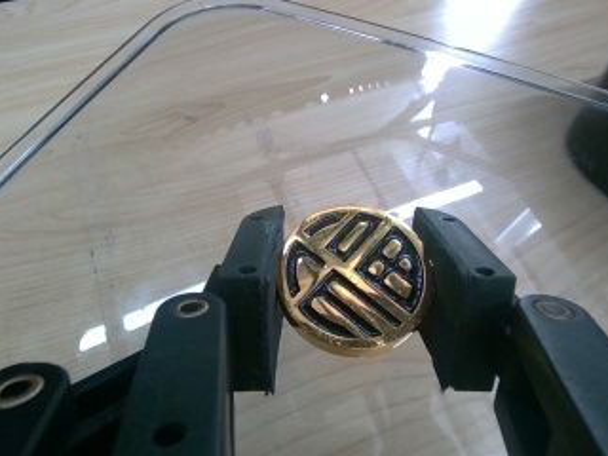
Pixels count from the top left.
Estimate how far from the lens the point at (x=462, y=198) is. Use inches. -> 8.2 in
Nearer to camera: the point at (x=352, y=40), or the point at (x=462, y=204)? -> the point at (x=462, y=204)
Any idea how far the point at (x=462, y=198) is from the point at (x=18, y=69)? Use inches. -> 11.8 in
